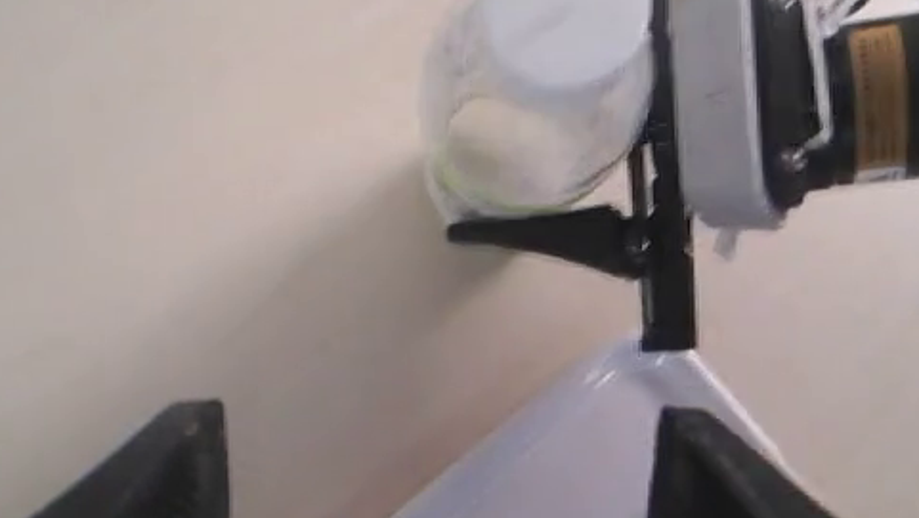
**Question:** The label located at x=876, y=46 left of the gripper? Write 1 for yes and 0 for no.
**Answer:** 0

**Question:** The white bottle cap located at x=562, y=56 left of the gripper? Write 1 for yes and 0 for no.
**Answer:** 0

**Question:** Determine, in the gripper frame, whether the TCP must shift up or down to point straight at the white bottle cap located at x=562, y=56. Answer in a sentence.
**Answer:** In the gripper frame, the vertical direction toward the white bottle cap located at x=562, y=56 is up.

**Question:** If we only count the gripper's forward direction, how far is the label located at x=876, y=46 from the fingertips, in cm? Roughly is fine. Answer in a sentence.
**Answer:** The remaining forward travel before the fingers are even with the label located at x=876, y=46 is 20 cm.

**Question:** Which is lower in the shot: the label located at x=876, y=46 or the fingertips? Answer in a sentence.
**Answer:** The fingertips are lower in the shot.

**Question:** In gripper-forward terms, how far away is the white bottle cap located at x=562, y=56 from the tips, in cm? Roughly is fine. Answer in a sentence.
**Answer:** The approach-axis offset between the TCP and the white bottle cap located at x=562, y=56 is 10 cm.

